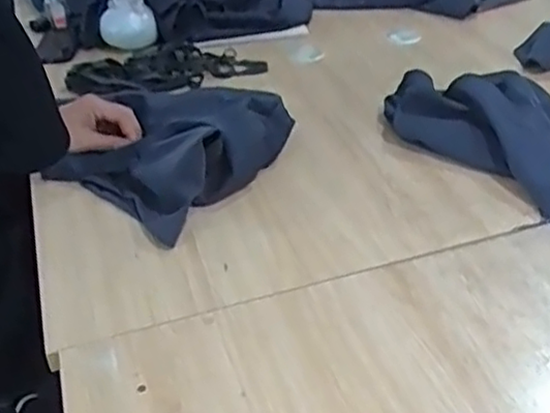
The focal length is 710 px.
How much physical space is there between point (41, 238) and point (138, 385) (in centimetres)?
30.2

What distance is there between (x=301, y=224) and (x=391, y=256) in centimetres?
12.4

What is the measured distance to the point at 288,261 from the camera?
2.693 feet

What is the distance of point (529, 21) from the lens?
1.35m

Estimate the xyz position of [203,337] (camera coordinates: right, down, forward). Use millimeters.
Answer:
(-73, 134, 729)

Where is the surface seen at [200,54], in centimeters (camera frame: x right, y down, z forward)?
(-13.2, -26.8, 125.7)

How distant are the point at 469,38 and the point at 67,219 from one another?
82.5 centimetres

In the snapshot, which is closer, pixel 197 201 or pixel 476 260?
pixel 476 260

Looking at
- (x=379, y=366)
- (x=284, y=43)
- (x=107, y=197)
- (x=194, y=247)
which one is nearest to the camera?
(x=379, y=366)

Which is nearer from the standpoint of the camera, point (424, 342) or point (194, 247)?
point (424, 342)

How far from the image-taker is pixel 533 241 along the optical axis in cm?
82.2

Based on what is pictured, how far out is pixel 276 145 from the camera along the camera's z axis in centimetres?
98.0

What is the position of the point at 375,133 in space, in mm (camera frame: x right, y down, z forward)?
(145, -106, 1020)

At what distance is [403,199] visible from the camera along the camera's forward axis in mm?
908

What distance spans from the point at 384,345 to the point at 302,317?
0.09m

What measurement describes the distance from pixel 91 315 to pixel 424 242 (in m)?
0.39

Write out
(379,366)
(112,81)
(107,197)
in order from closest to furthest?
(379,366) < (107,197) < (112,81)

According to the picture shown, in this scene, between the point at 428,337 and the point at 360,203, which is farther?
the point at 360,203

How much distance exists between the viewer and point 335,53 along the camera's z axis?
1250 millimetres

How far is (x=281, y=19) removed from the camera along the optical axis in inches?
54.00

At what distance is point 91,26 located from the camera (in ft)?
4.47

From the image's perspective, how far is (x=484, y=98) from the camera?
100.1 cm

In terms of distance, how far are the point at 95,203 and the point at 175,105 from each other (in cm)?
22.7
